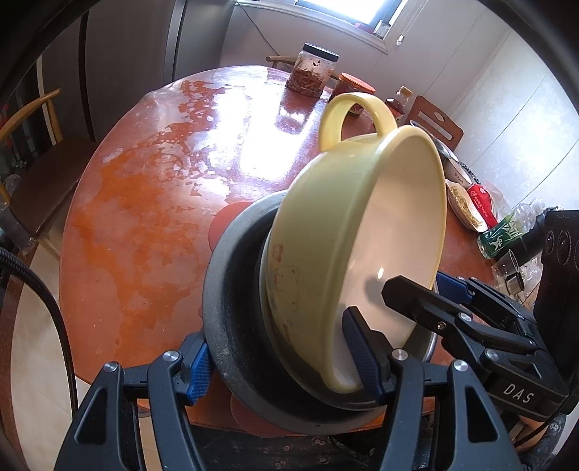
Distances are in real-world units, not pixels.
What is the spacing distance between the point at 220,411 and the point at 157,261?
0.13 m

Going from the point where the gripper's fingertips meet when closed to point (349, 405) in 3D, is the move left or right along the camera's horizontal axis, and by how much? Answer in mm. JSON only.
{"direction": "right", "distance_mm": 34}

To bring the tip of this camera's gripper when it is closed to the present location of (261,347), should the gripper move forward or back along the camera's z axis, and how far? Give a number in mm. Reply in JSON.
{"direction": "back", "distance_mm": 34}

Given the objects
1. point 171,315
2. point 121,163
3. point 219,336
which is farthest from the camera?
point 121,163

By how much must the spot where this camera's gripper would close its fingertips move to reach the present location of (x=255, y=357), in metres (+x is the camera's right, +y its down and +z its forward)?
(-0.014, 0.013, -0.037)

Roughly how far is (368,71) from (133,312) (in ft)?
5.00

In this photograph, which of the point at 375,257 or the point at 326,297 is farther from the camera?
the point at 375,257

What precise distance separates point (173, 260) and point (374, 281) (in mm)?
161

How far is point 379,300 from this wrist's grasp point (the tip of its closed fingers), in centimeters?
6.1

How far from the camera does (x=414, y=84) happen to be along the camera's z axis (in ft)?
3.07

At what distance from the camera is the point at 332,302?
6.8 centimetres

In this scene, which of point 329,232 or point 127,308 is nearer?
point 329,232

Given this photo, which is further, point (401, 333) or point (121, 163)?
point (121, 163)

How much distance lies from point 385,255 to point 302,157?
226 millimetres

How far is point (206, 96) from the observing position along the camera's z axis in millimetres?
325

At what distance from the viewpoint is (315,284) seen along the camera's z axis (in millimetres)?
69

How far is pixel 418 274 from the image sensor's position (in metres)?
0.14

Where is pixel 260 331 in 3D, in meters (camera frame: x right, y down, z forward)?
(-0.013, 0.037, 0.100)

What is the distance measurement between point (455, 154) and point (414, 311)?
5.015ft

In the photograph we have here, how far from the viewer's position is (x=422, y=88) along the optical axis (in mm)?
940

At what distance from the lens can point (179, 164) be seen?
22.6 centimetres

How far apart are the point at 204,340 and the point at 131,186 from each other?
20.3cm

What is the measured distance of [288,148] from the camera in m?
0.30

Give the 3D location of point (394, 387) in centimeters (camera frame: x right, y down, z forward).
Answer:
(3.7, 4.7, 6.0)

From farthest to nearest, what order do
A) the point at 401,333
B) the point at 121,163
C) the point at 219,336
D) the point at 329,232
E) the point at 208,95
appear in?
the point at 208,95
the point at 121,163
the point at 401,333
the point at 219,336
the point at 329,232

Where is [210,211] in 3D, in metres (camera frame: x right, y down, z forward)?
(-0.077, -0.042, 0.210)

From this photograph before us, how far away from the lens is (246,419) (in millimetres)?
107
